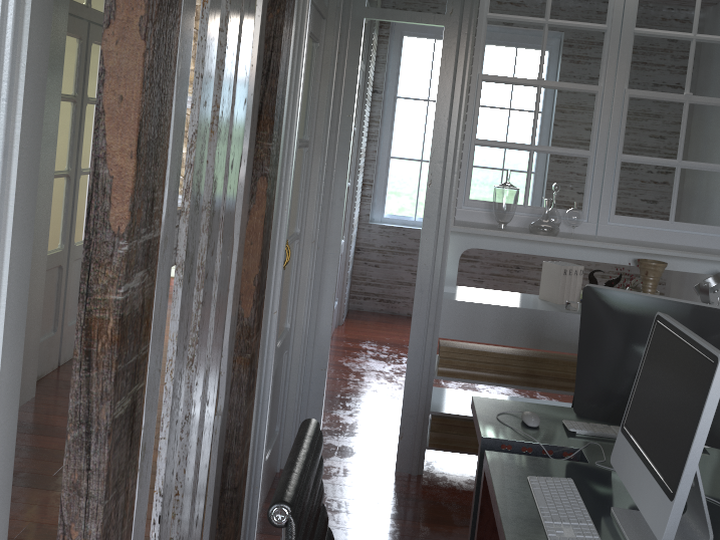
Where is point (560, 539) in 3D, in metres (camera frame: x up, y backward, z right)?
(-0.60, -2.04, 0.45)

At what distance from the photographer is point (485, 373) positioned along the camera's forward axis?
14.0 ft

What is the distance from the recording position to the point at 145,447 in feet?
5.80

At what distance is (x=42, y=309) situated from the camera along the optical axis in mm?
4814

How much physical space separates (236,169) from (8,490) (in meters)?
0.94

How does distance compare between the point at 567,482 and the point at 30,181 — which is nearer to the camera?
the point at 30,181

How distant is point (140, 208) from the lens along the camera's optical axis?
54.0 inches

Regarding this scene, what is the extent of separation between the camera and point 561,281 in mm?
4411

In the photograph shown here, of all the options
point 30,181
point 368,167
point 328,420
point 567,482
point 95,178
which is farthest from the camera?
point 368,167

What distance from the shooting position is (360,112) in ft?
23.1

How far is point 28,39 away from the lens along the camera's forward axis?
1593 millimetres

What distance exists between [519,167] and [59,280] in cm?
276

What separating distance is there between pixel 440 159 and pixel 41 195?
2.07m

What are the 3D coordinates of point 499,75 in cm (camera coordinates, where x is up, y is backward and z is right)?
(98, -440, 70)

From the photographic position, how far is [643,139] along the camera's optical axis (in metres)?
4.43

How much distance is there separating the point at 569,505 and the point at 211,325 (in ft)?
3.25

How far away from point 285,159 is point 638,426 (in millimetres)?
1350

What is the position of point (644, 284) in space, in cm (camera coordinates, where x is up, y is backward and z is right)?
(-7, -425, 135)

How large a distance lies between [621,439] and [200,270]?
1.16 m

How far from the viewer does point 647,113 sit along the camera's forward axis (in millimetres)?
4407

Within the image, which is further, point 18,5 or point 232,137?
point 232,137

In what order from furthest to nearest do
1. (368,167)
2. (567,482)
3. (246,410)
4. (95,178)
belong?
(368,167)
(246,410)
(567,482)
(95,178)

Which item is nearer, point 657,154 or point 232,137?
point 232,137
